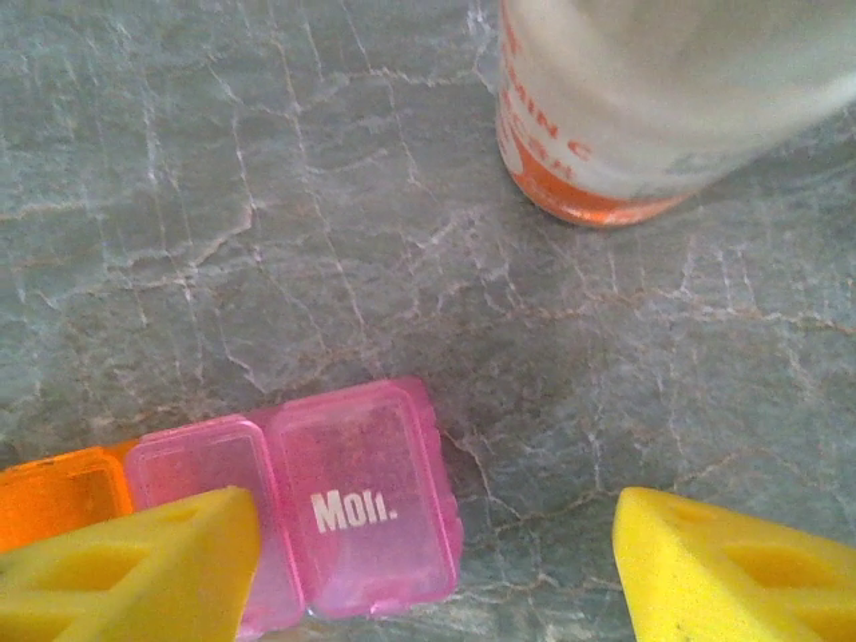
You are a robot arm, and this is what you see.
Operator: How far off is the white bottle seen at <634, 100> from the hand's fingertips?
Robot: 0.074 m
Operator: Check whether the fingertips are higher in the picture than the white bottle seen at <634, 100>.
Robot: no
